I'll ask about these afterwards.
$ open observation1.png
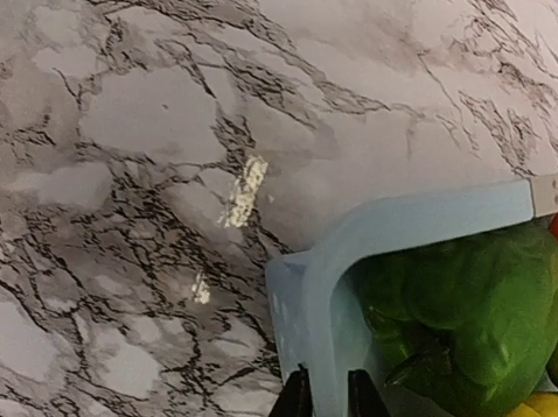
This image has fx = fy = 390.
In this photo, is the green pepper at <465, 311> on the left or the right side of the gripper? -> right
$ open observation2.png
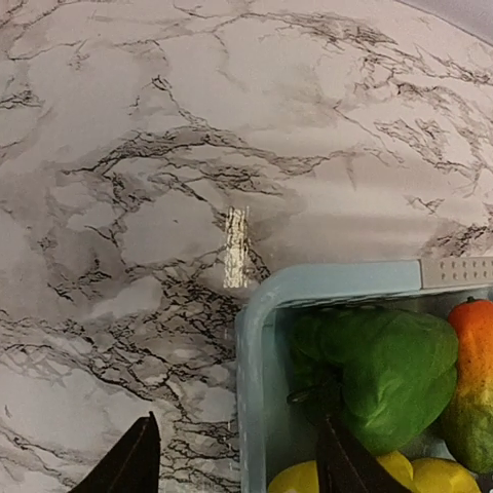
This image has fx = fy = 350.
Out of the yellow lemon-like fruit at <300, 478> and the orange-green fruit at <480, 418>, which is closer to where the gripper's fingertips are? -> the yellow lemon-like fruit
